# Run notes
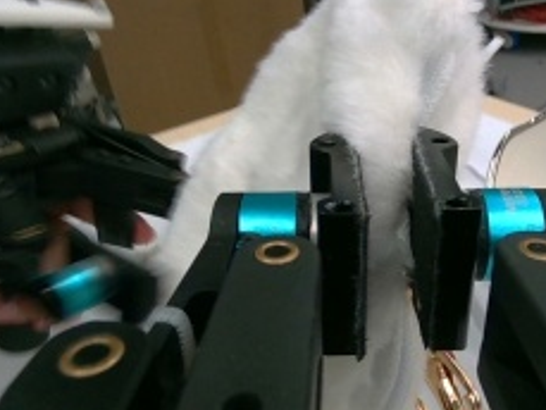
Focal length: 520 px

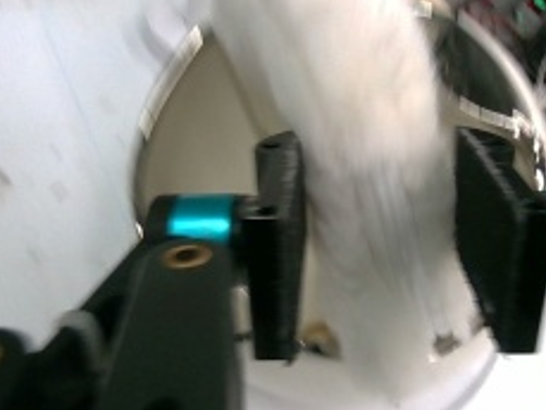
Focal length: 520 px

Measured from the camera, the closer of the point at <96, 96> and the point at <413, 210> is the point at <413, 210>.
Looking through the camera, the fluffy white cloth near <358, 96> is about 4 inches away.
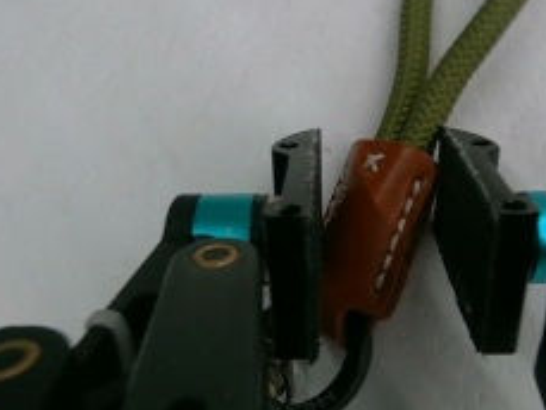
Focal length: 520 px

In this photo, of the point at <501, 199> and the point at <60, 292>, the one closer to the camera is the point at <501, 199>.
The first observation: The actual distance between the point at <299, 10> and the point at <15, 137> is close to 72 inches.
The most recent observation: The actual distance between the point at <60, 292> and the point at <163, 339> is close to 3 inches.
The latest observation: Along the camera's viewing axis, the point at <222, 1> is 5 inches out.
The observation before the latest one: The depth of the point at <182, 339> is 2 inches.
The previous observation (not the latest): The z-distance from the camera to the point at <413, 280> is 4 inches.
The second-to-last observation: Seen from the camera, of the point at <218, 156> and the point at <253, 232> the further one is the point at <218, 156>.
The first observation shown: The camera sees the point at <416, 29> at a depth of 5 inches.
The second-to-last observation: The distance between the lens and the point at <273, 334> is 3 inches.
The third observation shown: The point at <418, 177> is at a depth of 4 inches.
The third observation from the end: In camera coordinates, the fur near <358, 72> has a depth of 5 inches.
